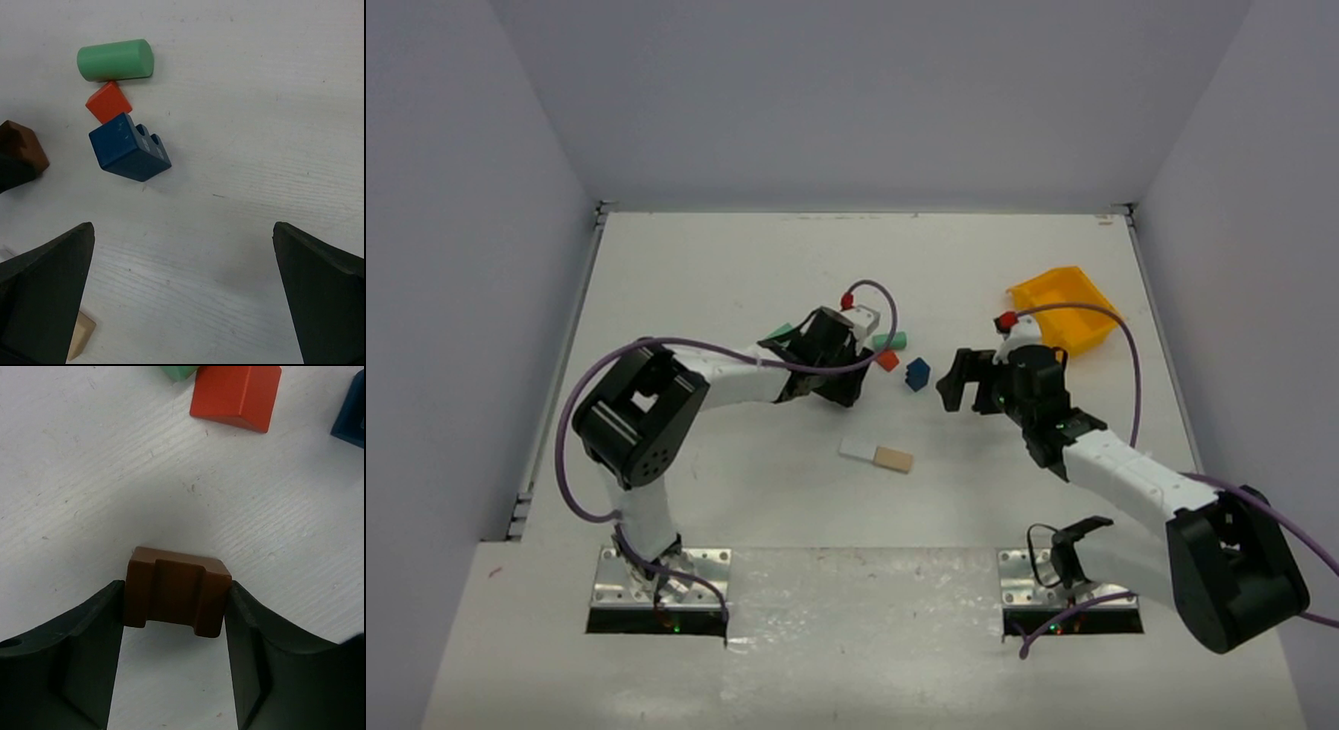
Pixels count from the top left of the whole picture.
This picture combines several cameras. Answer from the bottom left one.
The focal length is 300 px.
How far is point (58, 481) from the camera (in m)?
0.148
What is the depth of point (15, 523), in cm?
15.0
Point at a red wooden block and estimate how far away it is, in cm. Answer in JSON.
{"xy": [238, 397], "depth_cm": 12.9}
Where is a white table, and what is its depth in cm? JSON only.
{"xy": [54, 482], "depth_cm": 14.7}
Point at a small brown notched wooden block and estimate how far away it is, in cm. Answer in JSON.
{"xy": [178, 587], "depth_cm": 14.0}
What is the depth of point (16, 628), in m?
0.161
